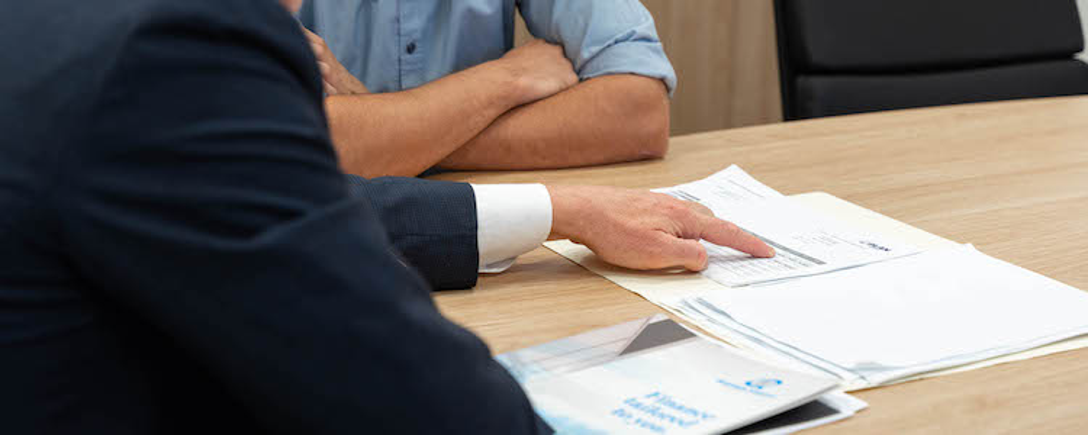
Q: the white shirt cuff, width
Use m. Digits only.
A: 0.08
